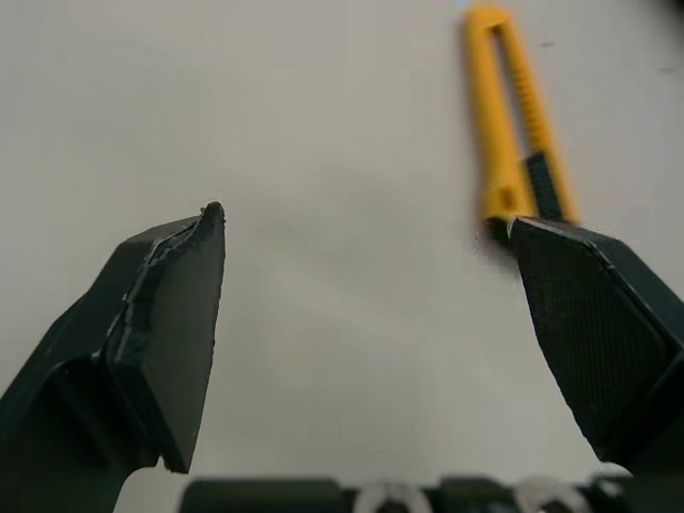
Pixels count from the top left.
Give me the depth of the surface at <517, 25>. (in inches) -> 8.8
Find the distance between the surface at <479, 228> and the camera. (in inches) -> 6.2
Please report the distance between the lens and the surface at <594, 384>. (in inches) -> 2.7
Farther one, the surface at <449, 84> or the surface at <203, 364>? -> surface at <449, 84>
Give an estimate of the distance between the surface at <610, 462> and the surface at <203, 364>. (in inches) -> 2.8
Distance from camera to the surface at <555, 311>: does it exceed 1.4 in? -> Yes.
In this picture, how far from the camera is the surface at <610, 462> (inches)? -> 2.6
Estimate how far the surface at <594, 384> lies from the surface at <449, 84> in the physical scene. (in inches) -> 6.5
